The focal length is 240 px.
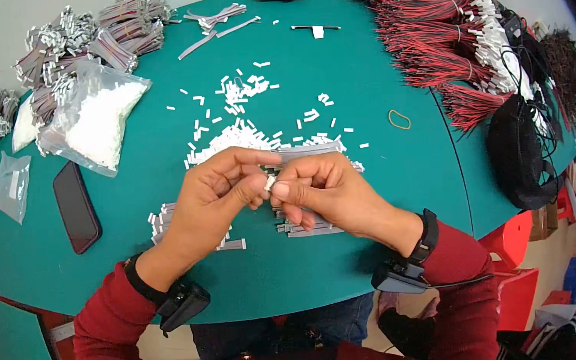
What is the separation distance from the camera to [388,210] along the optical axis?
217mm

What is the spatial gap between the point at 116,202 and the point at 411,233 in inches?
15.52

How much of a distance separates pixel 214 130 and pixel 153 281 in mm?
215

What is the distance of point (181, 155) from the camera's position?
304mm

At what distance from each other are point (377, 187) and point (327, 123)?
0.371 feet

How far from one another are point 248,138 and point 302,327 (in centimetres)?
37.9

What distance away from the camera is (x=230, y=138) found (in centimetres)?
31.1

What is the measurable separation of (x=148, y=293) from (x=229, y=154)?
0.172m

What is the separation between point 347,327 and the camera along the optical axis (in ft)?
1.383

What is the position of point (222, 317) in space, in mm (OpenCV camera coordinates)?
(-81, 186, 269)

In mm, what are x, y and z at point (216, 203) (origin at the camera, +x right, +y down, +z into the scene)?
(-62, 21, 199)

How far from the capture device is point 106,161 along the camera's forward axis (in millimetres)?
284

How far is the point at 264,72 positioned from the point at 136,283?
337 millimetres

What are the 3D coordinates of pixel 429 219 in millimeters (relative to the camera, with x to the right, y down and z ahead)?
(166, 43, 235)

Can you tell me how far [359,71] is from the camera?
1.141 ft

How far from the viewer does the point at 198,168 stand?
19.8 centimetres

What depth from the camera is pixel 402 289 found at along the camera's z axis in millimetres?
226

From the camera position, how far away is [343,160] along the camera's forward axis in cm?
22.0
